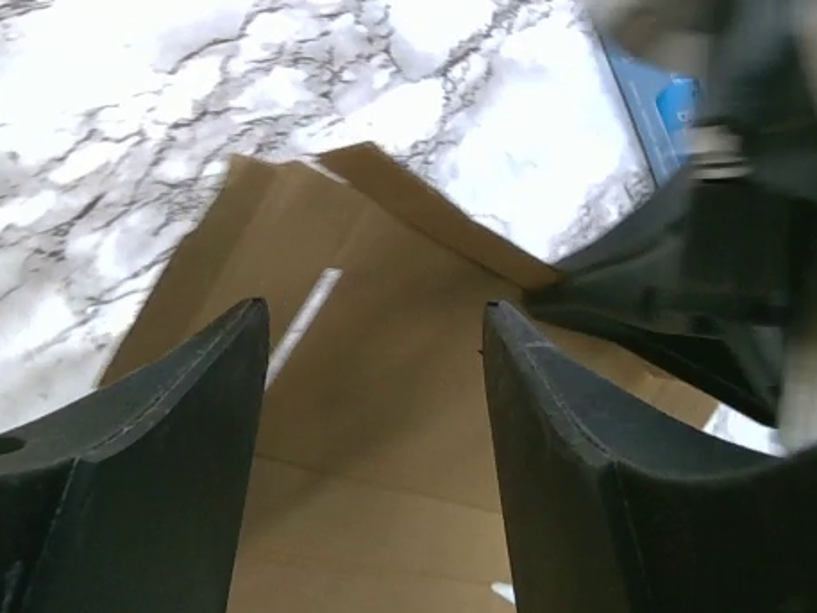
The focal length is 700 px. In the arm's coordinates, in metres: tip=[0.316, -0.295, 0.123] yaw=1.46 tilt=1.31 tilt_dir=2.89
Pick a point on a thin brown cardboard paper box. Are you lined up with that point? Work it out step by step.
Thin brown cardboard paper box: at (372, 547)
Going straight down, the gripper lands at: (373, 318)
Offset right in the image ≈ 0.044 m
Offset up in the image ≈ -0.047 m
Image right, in the arm's axes = (cos(yaw), sin(yaw)) = (cos(1.46), sin(1.46)) = (0.111, 0.994)
Image up, in the arm's axes = (-sin(yaw), cos(yaw)) = (-0.994, 0.111)
Move = offset right × image right + offset up × image up = 0.044 × (0.111, 0.994) + (-0.047) × (-0.994, 0.111) = (0.052, 0.039) m
Target = tip + move = (0.316, -0.295) + (0.052, 0.039) = (0.368, -0.256) m
Distance to move = √(0.052² + 0.039²) = 0.065 m
Lined up (within 0.02 m)? 0.065 ≥ 0.02, so no
